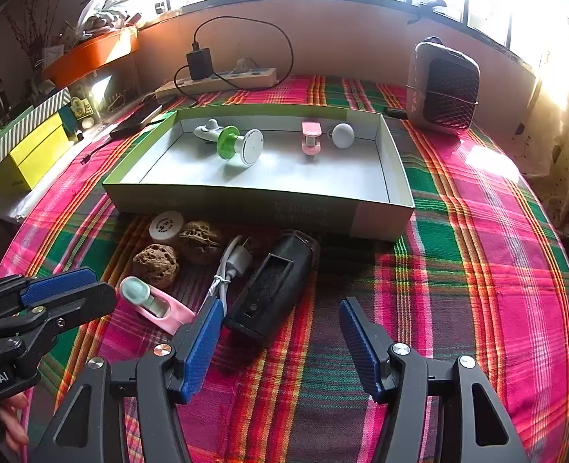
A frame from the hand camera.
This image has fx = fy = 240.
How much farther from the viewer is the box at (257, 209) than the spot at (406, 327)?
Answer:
Roughly 34 mm
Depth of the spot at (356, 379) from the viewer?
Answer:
Roughly 104 mm
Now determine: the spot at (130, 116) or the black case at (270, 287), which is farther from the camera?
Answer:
The spot at (130, 116)
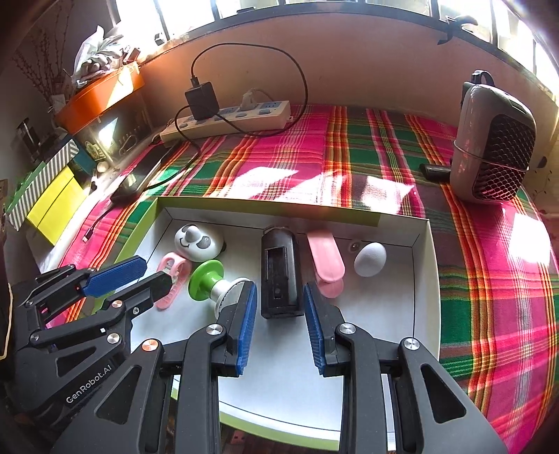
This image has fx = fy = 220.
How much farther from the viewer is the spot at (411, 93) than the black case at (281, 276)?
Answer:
Roughly 143 mm
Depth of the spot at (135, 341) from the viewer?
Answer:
Roughly 137 mm
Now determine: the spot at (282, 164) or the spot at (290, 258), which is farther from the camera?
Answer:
The spot at (282, 164)
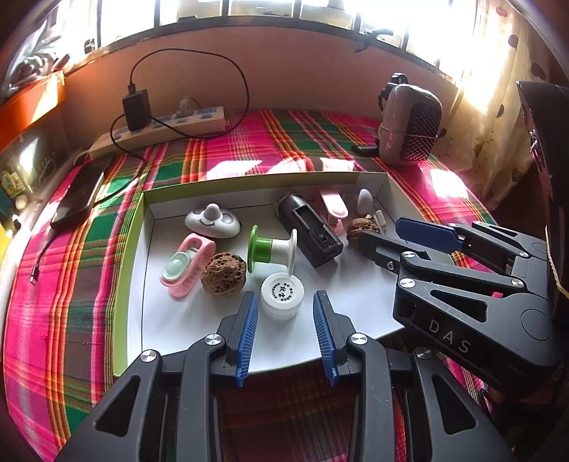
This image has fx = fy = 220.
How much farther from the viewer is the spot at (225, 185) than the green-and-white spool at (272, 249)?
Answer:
Roughly 32 mm
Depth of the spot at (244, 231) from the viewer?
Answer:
Roughly 181 mm
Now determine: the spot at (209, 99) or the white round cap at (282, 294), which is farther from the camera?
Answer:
The spot at (209, 99)
